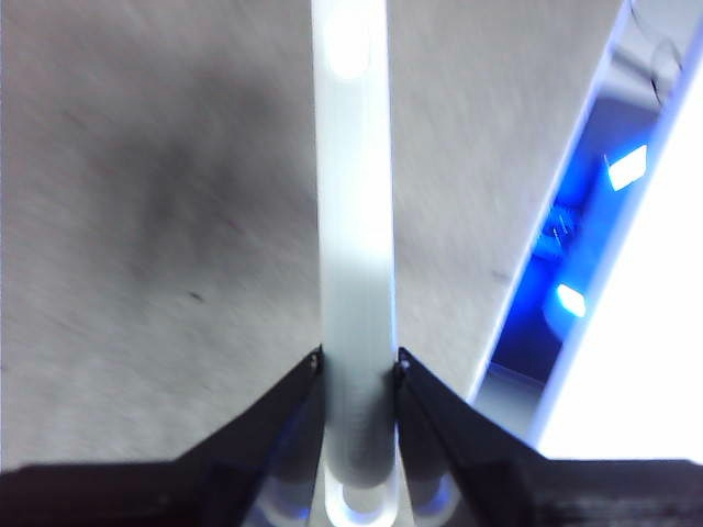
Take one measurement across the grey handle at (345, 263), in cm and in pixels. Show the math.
Physical size ≈ 1.7 cm
Endpoints: (320, 264), (393, 262)
Size in pixels = √((393 − 320)² + (264 − 262)²) = 73 px
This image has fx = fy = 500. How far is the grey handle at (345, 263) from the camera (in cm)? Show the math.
Distance from the camera = focal length × physical size ÷ size in pixels = 500 × 1.7 ÷ 73 = 11.6 cm
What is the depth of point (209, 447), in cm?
8.3
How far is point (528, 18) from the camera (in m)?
0.24
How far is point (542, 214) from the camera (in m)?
0.24
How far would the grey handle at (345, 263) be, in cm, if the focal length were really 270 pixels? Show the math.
Distance from the camera = focal length × physical size ÷ size in pixels = 270 × 1.7 ÷ 73 = 6.3 cm
